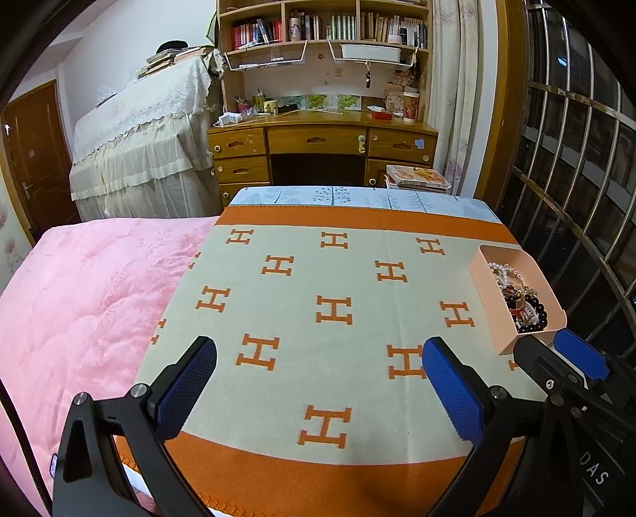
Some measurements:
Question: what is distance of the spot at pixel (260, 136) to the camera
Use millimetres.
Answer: 1081

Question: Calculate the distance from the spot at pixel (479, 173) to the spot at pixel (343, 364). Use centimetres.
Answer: 107.6

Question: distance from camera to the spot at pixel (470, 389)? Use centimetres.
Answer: 6.6

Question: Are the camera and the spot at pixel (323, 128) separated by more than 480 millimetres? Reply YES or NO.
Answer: YES

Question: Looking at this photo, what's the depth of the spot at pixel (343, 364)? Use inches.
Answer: 10.2

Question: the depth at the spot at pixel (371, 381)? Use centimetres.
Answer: 24.2

